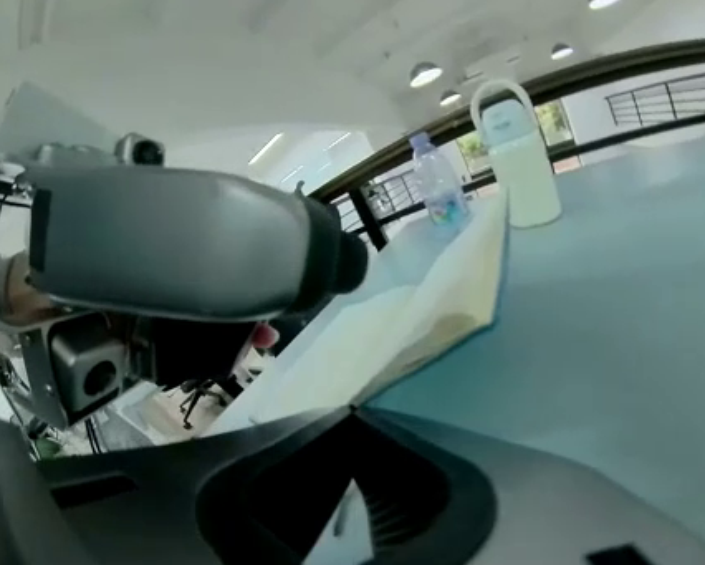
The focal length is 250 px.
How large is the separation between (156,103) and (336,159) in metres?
3.63

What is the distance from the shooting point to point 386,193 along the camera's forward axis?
479.6cm

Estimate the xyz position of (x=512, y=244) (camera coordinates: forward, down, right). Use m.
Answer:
(0.308, -0.053, 0.223)

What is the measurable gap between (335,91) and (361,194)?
393.8cm

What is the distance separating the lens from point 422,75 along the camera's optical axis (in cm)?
295.0

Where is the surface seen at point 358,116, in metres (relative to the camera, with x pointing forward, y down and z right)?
(4.102, -3.077, 0.093)

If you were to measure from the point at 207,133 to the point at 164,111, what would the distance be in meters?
0.44

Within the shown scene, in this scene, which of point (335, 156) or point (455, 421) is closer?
point (455, 421)

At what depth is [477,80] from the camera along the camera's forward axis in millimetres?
4387

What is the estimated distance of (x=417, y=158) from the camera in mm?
386

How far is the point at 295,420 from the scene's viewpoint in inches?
3.65

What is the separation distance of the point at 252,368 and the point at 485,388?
2322mm

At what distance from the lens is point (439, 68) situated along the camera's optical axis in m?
2.88

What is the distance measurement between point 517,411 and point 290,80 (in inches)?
159.64

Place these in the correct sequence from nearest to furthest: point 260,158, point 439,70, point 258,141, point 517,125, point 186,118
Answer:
point 517,125
point 186,118
point 439,70
point 258,141
point 260,158

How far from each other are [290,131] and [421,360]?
141.83 inches

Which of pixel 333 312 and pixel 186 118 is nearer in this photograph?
pixel 333 312

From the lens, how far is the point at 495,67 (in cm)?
398.5

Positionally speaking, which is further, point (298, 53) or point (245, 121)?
point (298, 53)

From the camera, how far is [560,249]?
0.24 m

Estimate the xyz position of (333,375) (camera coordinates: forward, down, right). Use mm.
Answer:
(235, 91, -19)

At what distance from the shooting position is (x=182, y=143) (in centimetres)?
185.4

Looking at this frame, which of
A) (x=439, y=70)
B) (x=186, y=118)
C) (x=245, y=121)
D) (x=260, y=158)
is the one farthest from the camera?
(x=260, y=158)
